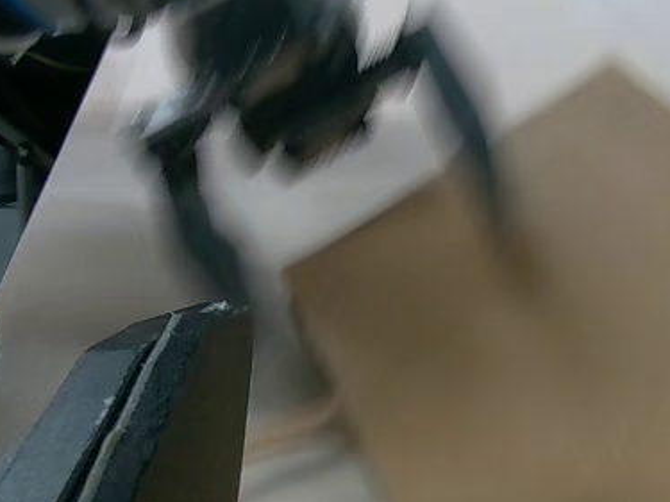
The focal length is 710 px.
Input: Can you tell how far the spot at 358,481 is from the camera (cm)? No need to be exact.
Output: 21 centimetres
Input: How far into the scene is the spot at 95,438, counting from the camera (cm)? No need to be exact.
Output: 7 centimetres
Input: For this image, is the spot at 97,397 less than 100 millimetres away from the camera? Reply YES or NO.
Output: YES
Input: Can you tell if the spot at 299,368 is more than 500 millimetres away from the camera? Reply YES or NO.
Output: NO
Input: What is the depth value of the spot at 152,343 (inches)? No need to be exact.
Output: 3 inches
